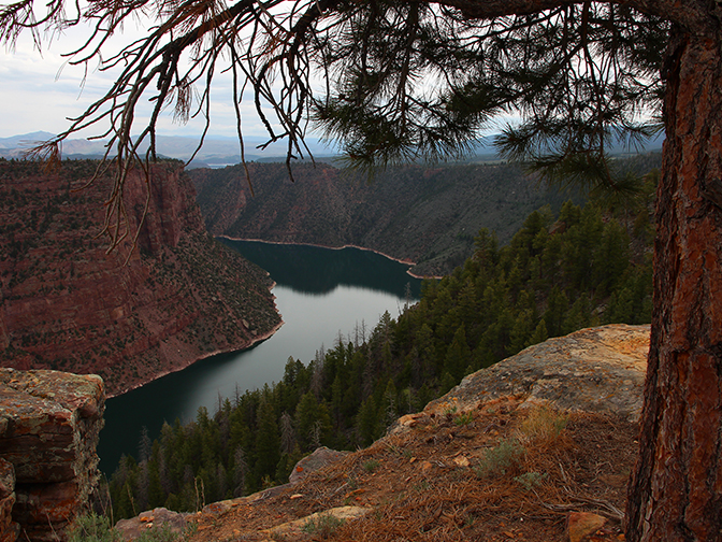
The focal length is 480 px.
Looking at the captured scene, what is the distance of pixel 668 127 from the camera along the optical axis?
1704 millimetres

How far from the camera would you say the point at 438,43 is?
3885mm

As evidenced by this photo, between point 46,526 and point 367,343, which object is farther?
point 367,343

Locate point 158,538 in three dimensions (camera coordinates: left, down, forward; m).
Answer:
(1.12, 1.48, 2.62)

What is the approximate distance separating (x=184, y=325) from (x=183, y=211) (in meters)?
18.4

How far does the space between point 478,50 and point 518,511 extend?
3456 millimetres

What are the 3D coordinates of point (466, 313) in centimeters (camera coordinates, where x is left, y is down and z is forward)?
(-590, 238, 2673)

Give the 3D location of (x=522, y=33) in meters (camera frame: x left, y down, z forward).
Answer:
(-1.33, -1.94, 3.95)

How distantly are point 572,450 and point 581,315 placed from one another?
19.9 meters

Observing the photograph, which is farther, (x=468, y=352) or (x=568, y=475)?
(x=468, y=352)

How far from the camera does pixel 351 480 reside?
4090 millimetres

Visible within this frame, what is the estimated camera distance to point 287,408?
27.4m

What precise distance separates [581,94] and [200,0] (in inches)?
122

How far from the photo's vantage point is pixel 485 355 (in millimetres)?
23514

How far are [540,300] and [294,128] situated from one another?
92.7 ft

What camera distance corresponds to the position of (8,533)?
3.07 m

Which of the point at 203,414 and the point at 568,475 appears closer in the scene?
the point at 568,475

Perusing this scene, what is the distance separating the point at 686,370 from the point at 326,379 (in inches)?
1147

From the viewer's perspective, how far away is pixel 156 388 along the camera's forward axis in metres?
42.2

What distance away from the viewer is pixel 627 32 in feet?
12.2

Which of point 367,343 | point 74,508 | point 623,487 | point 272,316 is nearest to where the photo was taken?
point 623,487

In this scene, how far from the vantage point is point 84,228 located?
1656 inches

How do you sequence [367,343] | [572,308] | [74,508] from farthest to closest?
1. [367,343]
2. [572,308]
3. [74,508]
